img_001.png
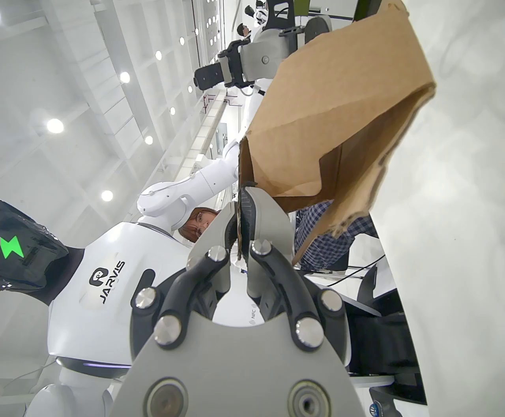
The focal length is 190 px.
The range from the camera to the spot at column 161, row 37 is 4494mm.
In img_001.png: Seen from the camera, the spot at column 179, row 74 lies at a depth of 5400mm.
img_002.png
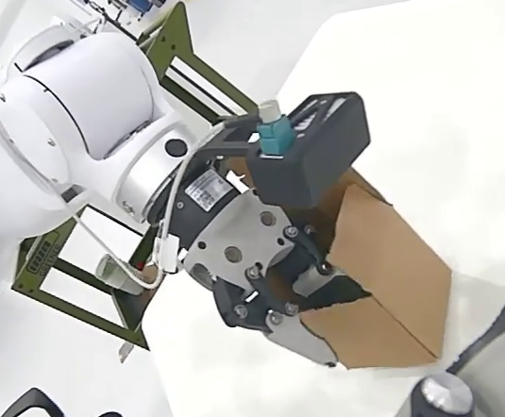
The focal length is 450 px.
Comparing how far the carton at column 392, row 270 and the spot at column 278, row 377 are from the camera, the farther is the spot at column 278, row 377.
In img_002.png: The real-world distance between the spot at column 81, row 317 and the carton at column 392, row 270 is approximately 863mm.
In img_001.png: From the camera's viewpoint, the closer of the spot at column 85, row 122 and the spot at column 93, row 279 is the spot at column 93, row 279.
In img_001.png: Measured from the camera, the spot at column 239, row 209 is 120mm away.
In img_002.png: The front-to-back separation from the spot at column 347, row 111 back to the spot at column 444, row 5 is 303mm.
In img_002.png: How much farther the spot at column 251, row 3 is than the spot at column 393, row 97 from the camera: 2560mm.
